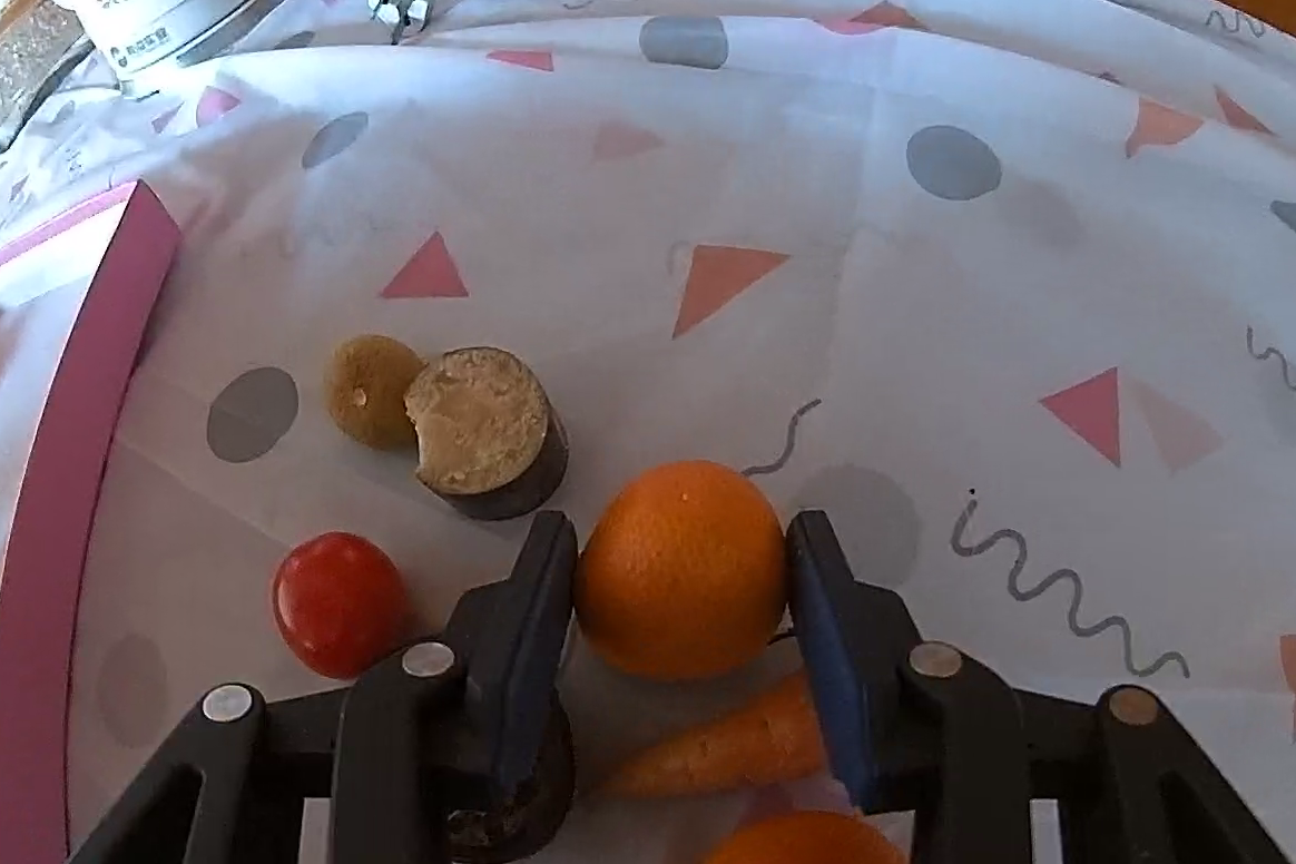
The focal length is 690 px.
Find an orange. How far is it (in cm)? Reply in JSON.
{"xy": [684, 562], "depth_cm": 10.5}
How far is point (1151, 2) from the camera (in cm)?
22.5
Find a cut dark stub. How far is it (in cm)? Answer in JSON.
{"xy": [492, 442], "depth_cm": 13.0}
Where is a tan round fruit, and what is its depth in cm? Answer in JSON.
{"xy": [374, 371], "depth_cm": 14.2}
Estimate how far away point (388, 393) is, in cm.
14.2
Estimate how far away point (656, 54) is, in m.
0.214
